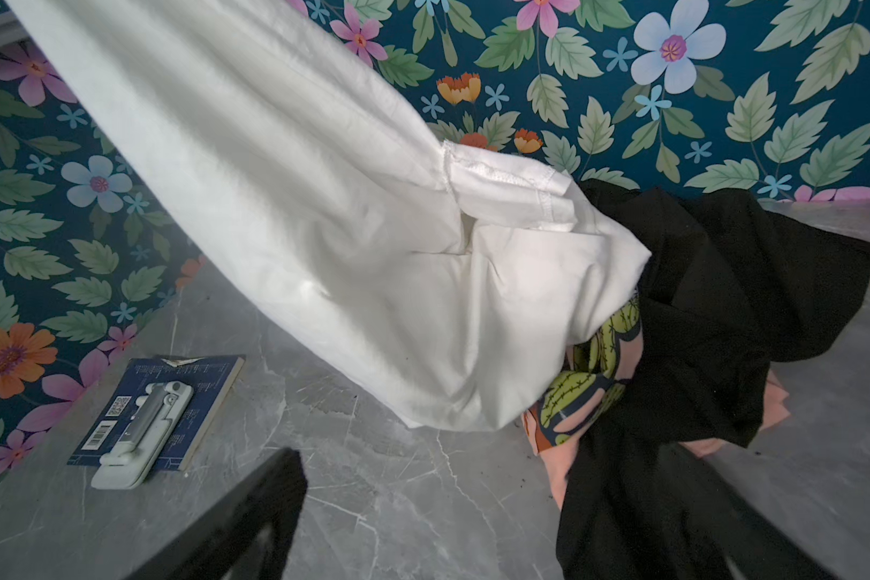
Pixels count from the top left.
The forward offset of the black garment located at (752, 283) from the gripper's fingertips along the tool axis is 225 millimetres.
Horizontally, the black garment is offset from the gripper to the right.
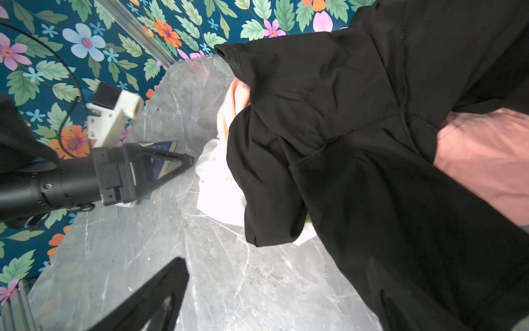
The forward offset of the black garment located at (355, 93) from the gripper's fingertips along the tool axis is 168 millimetres.
Horizontally, the black garment located at (355, 93) is offset from the gripper to the right.
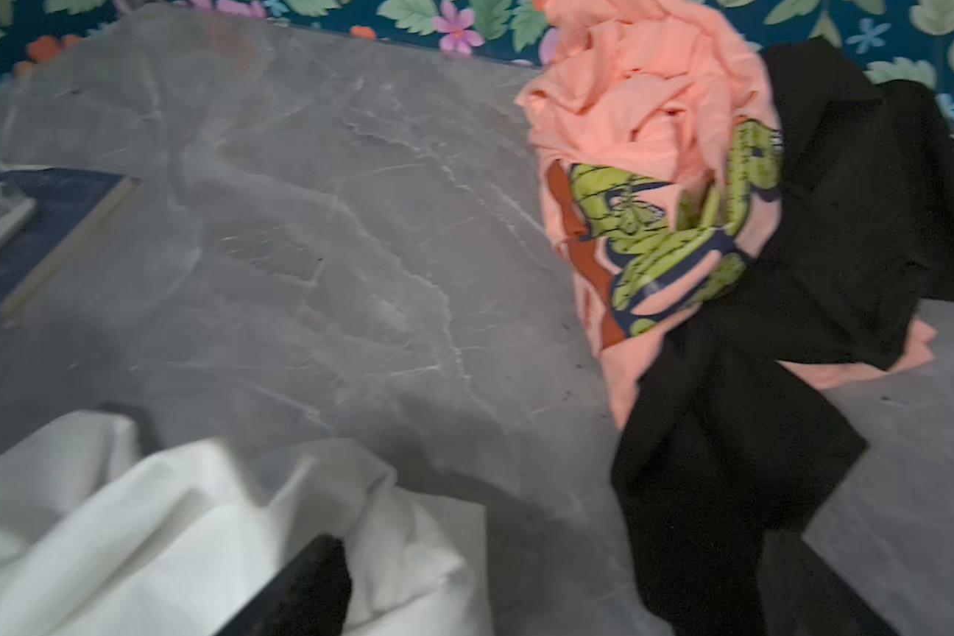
The forward offset of the black garment located at (905, 221) from the gripper's fingertips along the tool axis is 225 millimetres.
Horizontally, the black garment located at (905, 221) is offset from the gripper to the right.
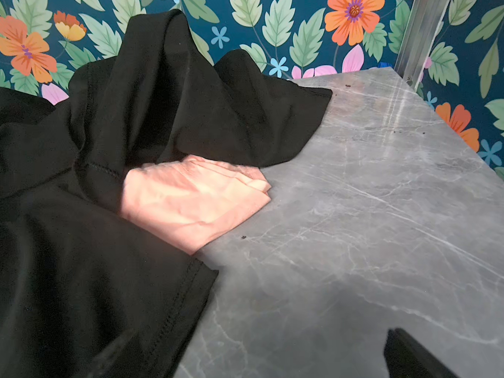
The forward offset of the black garment located at (30, 282) from the gripper's fingertips along the tool axis is 57 millimetres.
Horizontally, the black garment located at (30, 282) is offset from the gripper to the left.
